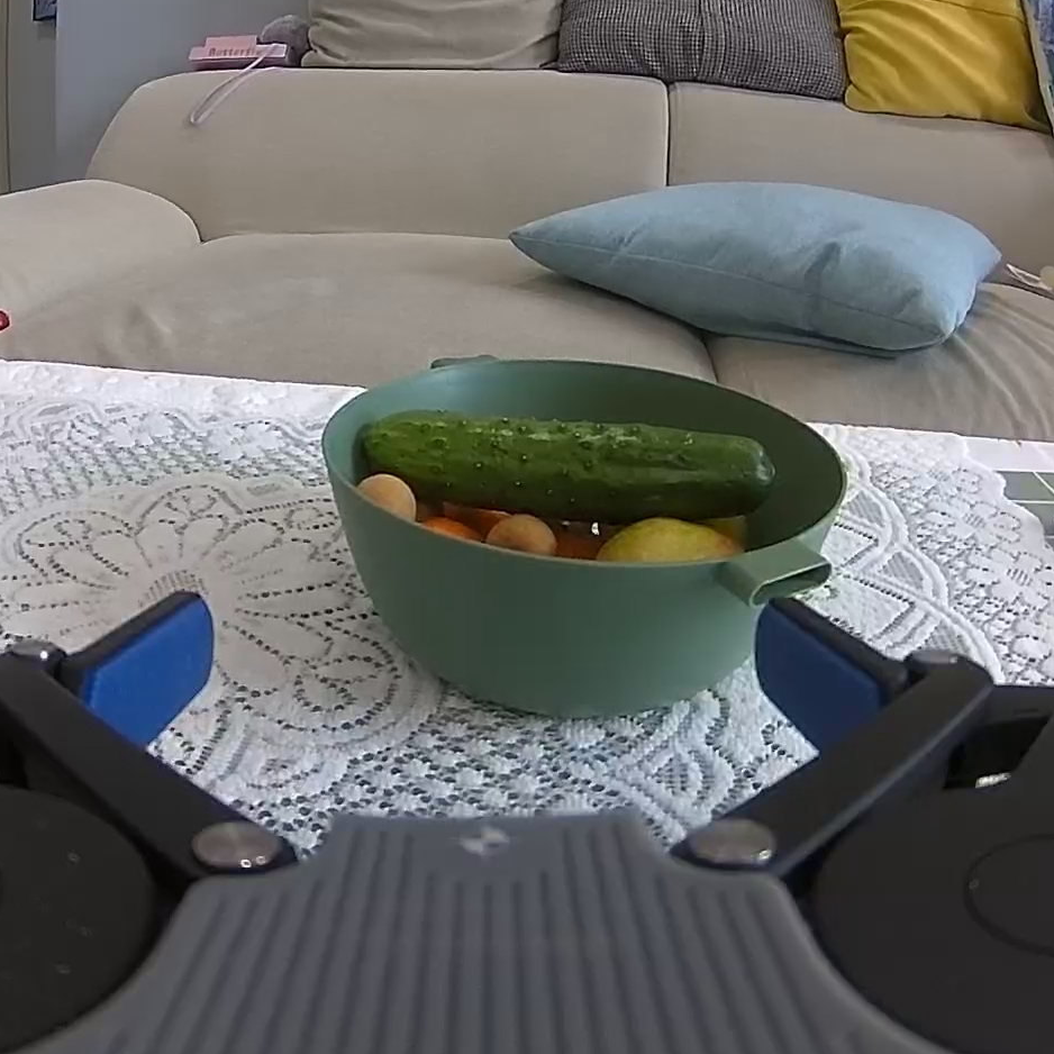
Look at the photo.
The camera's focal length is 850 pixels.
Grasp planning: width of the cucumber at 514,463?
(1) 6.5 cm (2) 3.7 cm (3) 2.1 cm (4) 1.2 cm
2
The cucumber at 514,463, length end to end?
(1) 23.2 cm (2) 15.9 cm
2
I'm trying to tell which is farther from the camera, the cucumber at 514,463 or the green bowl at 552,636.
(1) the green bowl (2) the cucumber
2
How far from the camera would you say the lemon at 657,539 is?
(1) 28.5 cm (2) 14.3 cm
1
